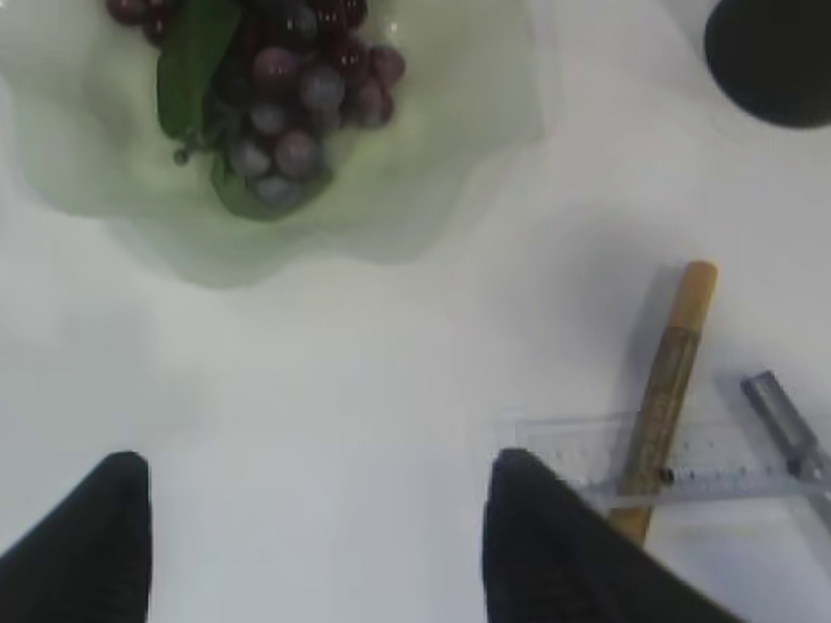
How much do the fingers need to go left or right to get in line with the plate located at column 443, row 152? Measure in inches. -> 2 in right.
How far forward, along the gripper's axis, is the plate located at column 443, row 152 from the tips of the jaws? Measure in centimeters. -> 27 cm.
